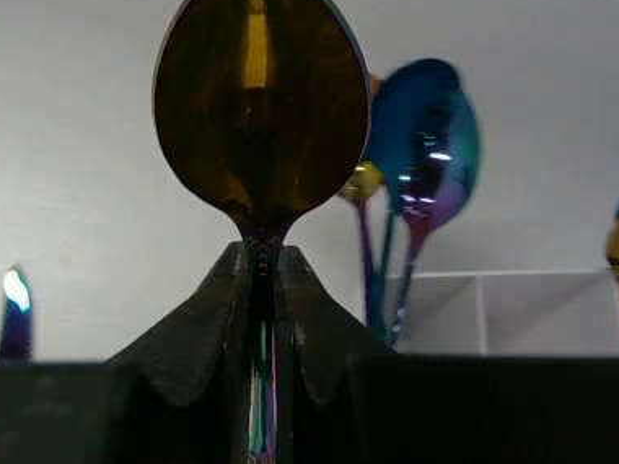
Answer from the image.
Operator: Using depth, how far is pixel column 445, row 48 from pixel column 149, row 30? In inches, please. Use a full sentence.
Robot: The Euclidean distance from pixel column 445, row 48 to pixel column 149, row 30 measures 7.8 inches.
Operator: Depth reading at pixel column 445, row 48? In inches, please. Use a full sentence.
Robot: From where the picture was taken, pixel column 445, row 48 is about 16.9 inches away.
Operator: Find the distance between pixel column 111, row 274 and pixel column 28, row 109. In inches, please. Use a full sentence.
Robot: The 3D distance between pixel column 111, row 274 and pixel column 28, row 109 comes to 4.3 inches.
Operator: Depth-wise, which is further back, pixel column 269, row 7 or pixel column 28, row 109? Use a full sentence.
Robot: Of the pair pixel column 269, row 7 and pixel column 28, row 109, the one farther out is pixel column 28, row 109.
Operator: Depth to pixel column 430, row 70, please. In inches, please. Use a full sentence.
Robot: Pixel column 430, row 70 appears at a camera distance of 9.1 inches.
